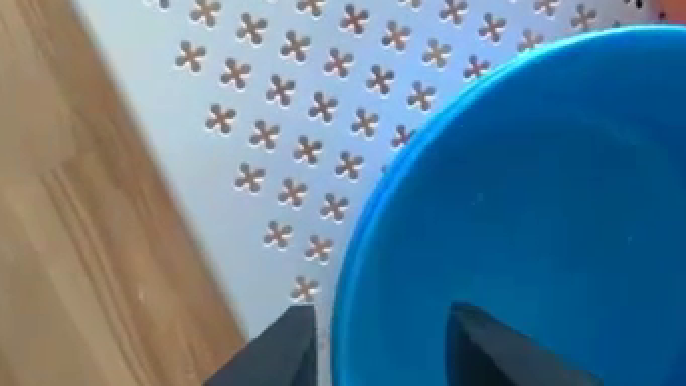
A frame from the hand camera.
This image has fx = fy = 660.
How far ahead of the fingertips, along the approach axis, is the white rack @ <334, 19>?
7.6 cm.

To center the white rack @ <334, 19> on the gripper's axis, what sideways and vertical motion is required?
Left by 0.8 cm, up by 4.6 cm.

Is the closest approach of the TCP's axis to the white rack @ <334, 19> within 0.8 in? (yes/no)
No.

